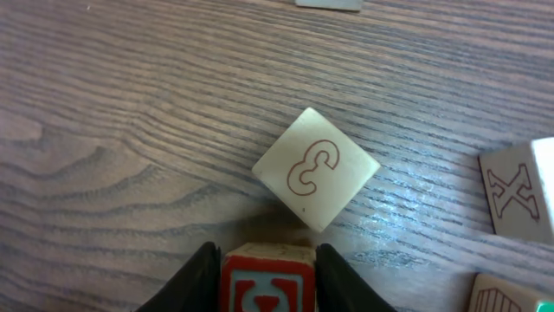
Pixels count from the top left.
- range to the red-marked block seen at (x=266, y=287): 76mm
- viewer distance to the curly red letter seen at (x=316, y=180): 88mm
- sensor-to-pixel (x=525, y=39) distance: 115mm
